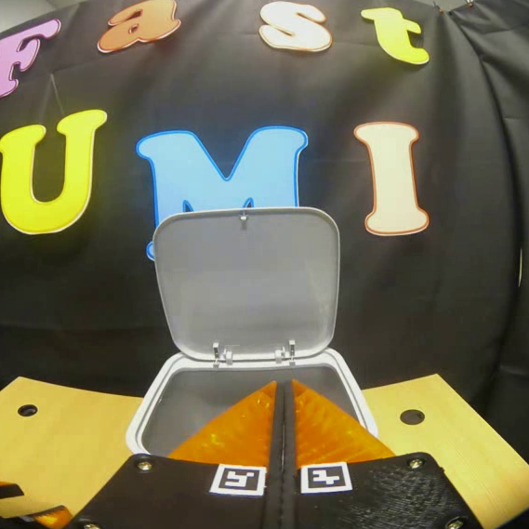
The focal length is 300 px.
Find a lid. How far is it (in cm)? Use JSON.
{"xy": [248, 259], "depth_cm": 31.2}
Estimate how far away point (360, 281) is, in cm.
60.9
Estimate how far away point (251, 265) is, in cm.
31.5
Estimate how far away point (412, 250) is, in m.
0.616
